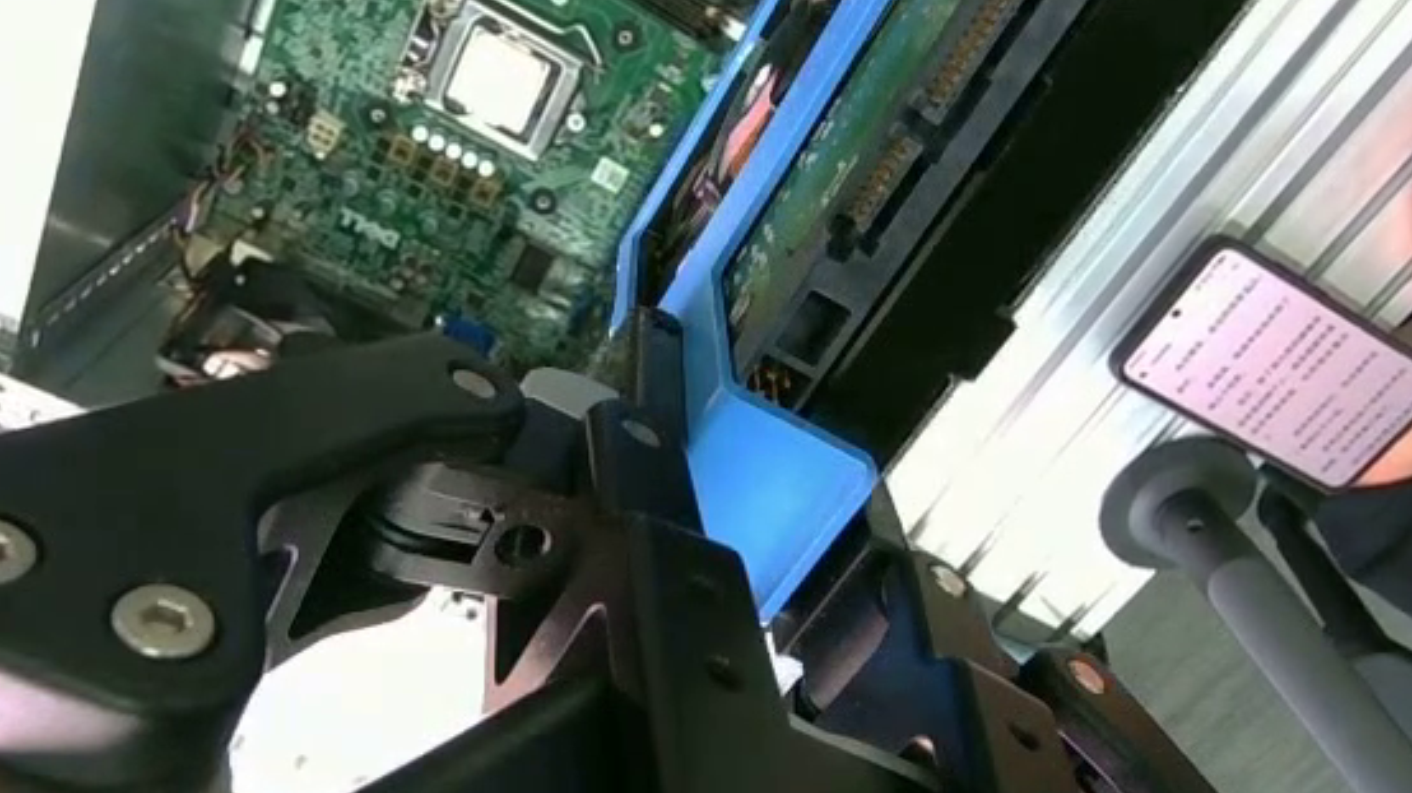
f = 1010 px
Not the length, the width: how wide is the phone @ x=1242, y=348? About 0.080 m.
